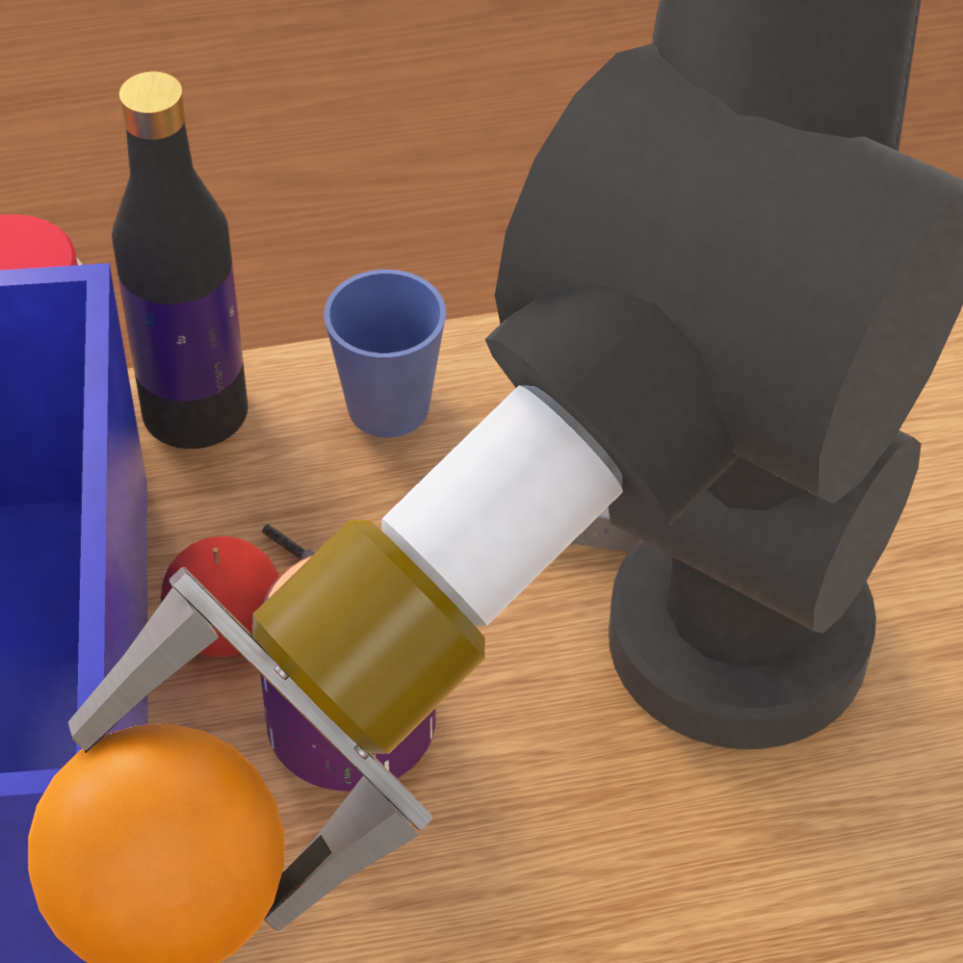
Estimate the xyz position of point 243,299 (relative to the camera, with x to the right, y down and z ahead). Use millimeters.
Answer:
(-267, -205, 2478)

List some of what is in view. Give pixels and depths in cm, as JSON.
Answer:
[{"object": "bolt", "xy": [286, 542], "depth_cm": 117.9}, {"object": "cup", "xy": [386, 327], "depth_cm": 123.5}]

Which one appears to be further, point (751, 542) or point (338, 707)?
point (751, 542)

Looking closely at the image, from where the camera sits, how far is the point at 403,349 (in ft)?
4.080

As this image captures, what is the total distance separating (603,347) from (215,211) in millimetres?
539

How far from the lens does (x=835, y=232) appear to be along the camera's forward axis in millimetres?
612

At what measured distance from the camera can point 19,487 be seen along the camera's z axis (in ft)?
3.895

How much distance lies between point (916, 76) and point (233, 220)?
864 millimetres

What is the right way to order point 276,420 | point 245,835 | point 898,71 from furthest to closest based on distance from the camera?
1. point 276,420
2. point 898,71
3. point 245,835

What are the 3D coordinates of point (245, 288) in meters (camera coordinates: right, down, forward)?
(-0.266, -0.217, 2.489)

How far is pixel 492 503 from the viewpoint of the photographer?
0.639 m

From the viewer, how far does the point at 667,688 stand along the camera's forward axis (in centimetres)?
108.9

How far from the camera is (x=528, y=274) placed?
65.1 centimetres

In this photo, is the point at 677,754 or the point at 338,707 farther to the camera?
the point at 677,754

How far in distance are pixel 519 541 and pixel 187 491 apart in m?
0.593

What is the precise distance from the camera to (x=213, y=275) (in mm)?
1139

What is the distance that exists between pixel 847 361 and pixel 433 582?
5.29 inches

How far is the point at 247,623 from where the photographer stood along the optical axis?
1.105 meters
